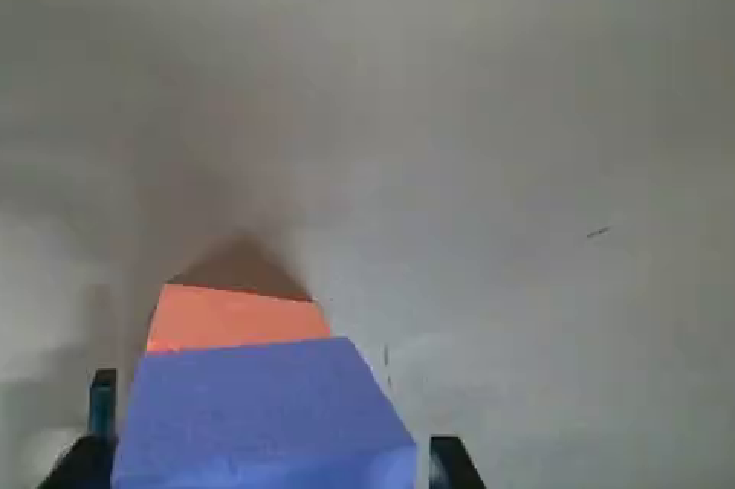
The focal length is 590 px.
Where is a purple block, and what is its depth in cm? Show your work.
Pixel: (259, 442)
Edge pixels: (113, 470), (413, 470)
Span in pixels = 413 − 113 = 300 px
Actual span ≈ 5.7 cm
Distance from the camera = focal length × actual span ÷ span in pixels = 590 × 5.7 ÷ 300 = 11.2 cm
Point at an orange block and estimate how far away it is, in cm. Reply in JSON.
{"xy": [234, 318], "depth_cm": 20.1}
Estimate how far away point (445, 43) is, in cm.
22.3
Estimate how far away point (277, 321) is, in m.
0.20
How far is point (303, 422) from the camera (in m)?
0.12
